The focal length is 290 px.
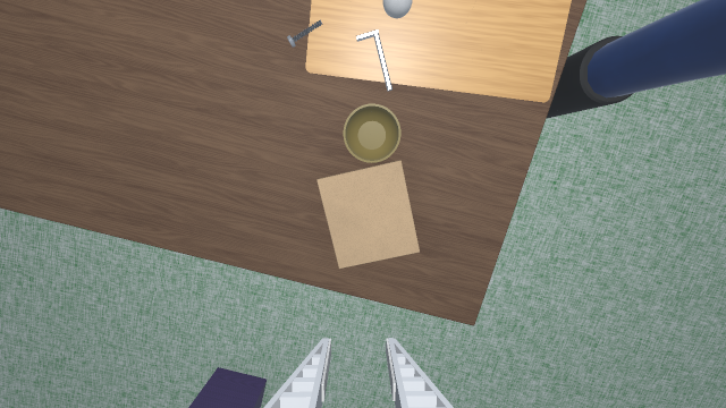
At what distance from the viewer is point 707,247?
136.4 centimetres

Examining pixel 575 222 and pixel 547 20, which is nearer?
pixel 547 20

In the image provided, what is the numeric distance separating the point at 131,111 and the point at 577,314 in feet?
6.13

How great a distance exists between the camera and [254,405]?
1.37m

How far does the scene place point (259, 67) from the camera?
43.0cm

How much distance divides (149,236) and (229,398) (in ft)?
4.21

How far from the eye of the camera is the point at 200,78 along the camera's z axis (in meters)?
0.43

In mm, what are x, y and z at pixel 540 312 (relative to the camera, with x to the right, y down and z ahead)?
(884, 540, 1438)

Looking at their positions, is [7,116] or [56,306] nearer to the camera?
[7,116]

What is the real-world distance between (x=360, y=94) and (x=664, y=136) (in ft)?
5.26

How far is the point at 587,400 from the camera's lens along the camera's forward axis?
151.0 cm

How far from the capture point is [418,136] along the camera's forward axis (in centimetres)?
44.0

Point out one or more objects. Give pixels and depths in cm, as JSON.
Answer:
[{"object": "bolt", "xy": [303, 33], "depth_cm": 41.1}, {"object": "hex key", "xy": [380, 54], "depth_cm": 41.6}, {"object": "box", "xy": [369, 214], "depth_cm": 42.9}, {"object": "bowl", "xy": [371, 133], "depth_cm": 43.7}, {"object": "ball", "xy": [397, 7], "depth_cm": 38.1}]

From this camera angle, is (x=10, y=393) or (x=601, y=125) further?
(x=10, y=393)

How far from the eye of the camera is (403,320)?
1.47m

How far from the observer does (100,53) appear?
1.421ft

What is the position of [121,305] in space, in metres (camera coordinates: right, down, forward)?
(-1.246, 0.525, 1.493)

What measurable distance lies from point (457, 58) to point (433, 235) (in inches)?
10.51
